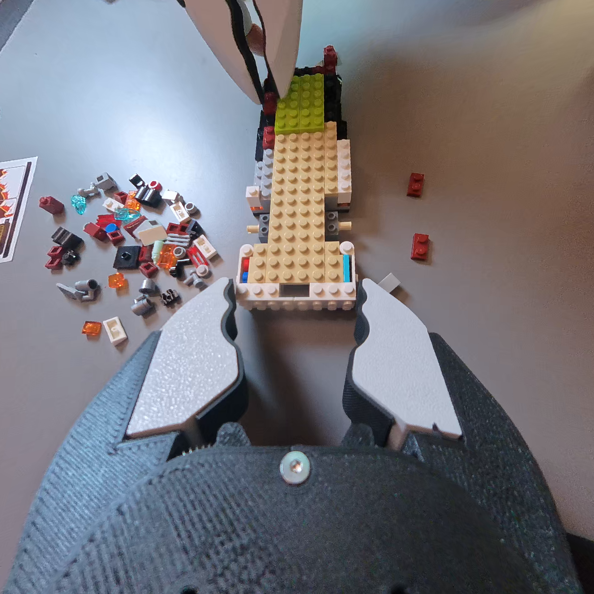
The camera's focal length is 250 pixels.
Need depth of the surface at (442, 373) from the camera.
Roughly 2.9 in.

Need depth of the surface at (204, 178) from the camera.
Roughly 7.3 in.

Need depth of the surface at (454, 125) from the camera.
Roughly 7.0 in.

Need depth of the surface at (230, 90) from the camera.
Roughly 8.3 in.

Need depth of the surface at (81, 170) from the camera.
Roughly 7.9 in.

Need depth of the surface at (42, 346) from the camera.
Roughly 6.2 in.

